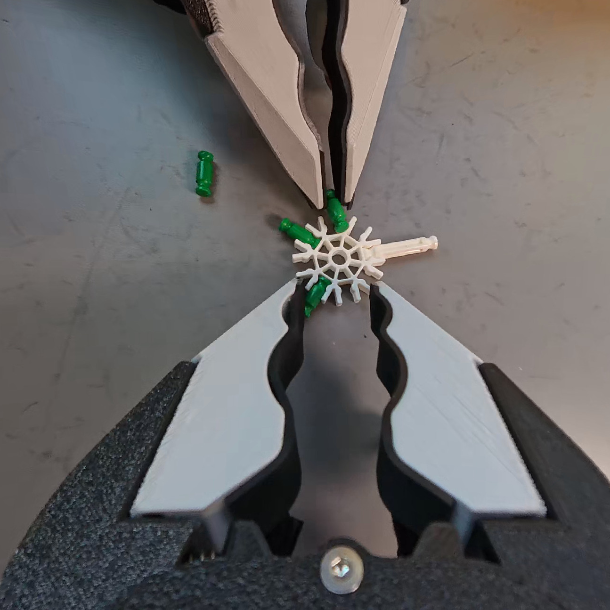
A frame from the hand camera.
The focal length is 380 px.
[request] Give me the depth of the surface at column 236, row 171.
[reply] 6.6 in
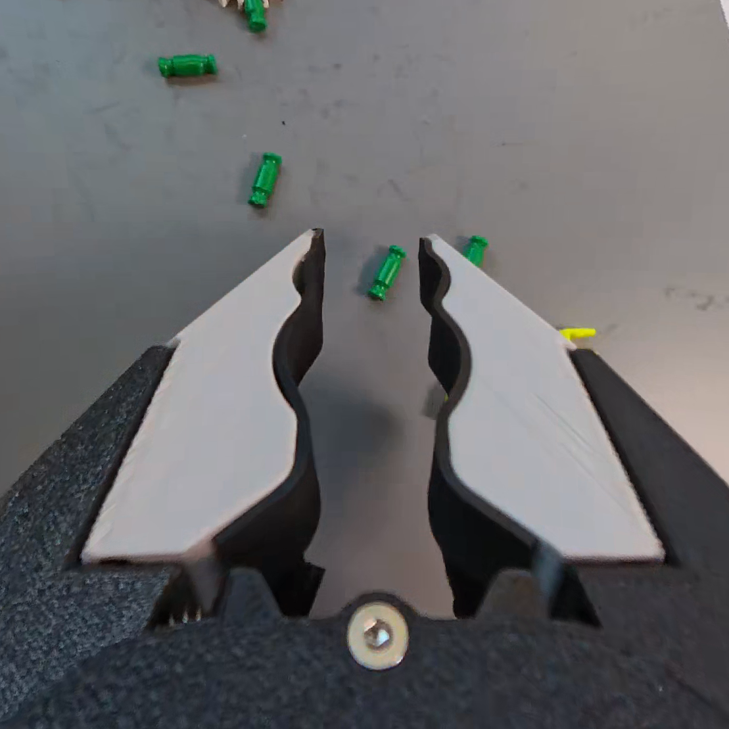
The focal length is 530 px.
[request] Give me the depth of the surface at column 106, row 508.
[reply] 2.8 in
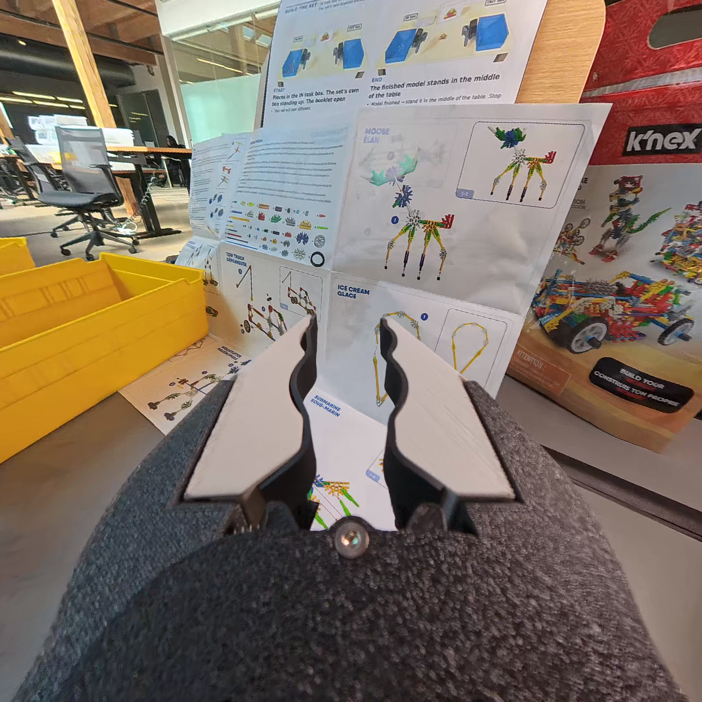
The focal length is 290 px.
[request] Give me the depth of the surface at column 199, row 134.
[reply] 194.8 in
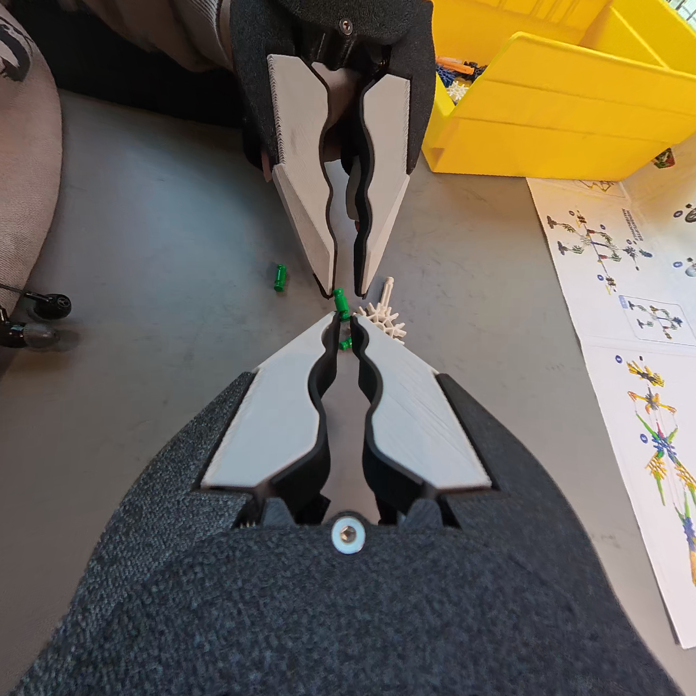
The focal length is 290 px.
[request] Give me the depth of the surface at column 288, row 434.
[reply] 3.0 in
